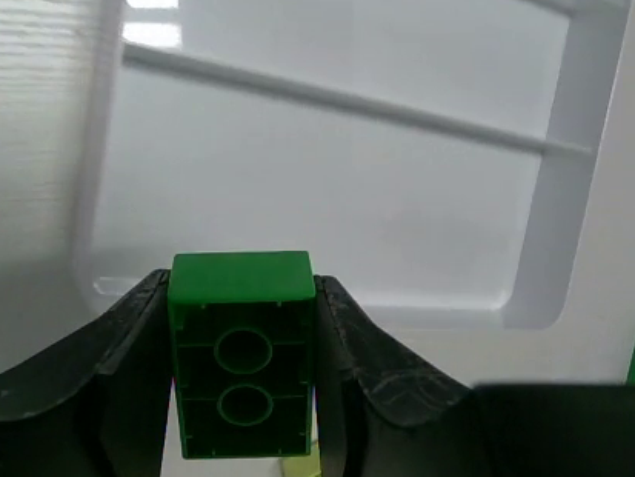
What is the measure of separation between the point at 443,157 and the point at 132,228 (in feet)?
0.56

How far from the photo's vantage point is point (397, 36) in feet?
0.97

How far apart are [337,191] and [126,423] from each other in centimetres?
23.0

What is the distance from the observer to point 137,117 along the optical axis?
0.786 ft

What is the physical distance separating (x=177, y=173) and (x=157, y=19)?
2.48 inches

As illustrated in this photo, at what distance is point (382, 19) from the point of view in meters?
0.29

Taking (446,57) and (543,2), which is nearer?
(446,57)

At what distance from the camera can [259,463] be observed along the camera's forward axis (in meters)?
0.31

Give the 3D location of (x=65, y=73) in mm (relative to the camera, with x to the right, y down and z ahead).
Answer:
(-97, -64, 224)

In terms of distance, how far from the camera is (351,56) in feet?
0.94

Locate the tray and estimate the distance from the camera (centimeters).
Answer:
(568, 153), 35.4 centimeters

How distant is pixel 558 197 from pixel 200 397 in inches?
11.19

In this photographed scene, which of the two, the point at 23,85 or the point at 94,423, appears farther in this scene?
the point at 23,85

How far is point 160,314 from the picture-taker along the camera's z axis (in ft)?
0.36

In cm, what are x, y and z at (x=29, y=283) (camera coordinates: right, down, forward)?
(-11.5, 1.8, 23.2)

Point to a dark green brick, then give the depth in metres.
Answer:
(240,353), 0.131 metres

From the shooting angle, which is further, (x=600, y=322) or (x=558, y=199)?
(x=600, y=322)

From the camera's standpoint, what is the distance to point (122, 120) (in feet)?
0.78

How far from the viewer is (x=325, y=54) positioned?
27.9cm
